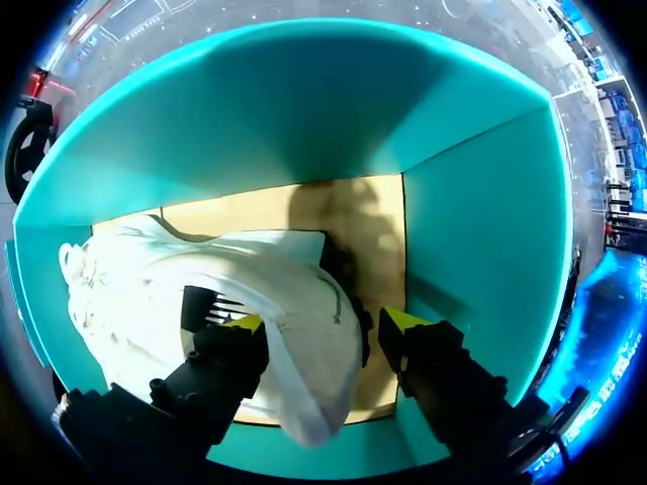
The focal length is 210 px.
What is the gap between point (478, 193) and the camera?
7.8 centimetres

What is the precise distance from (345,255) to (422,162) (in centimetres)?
8.8

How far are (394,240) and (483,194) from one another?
96 mm

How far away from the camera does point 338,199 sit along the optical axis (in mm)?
159

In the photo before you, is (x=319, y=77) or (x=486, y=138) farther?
(x=486, y=138)

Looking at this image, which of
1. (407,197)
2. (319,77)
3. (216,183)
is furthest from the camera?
(407,197)

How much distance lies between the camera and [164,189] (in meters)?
0.101

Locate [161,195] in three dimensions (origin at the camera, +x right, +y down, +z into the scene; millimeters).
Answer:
(-115, -25, 113)

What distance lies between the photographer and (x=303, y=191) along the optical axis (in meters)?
0.156

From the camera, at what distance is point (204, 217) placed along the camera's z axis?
15.3 cm

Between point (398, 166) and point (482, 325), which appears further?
point (398, 166)

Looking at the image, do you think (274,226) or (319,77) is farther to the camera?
(274,226)

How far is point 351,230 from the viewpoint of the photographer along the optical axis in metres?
0.163

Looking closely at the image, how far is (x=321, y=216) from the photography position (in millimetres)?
160

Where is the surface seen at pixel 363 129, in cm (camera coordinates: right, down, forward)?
(1.3, -3.8, 7.2)

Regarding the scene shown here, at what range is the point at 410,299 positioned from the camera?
0.534 feet

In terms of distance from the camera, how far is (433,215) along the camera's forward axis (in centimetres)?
12.3

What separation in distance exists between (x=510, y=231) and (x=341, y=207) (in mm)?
118

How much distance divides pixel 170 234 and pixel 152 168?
0.346ft

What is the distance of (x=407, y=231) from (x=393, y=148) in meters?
0.086

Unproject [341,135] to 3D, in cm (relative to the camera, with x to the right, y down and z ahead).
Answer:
(0.5, -3.7, 7.7)

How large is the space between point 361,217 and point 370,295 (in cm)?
6.4

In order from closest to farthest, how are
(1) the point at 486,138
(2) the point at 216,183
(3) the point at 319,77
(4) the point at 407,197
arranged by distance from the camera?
(3) the point at 319,77 < (1) the point at 486,138 < (2) the point at 216,183 < (4) the point at 407,197
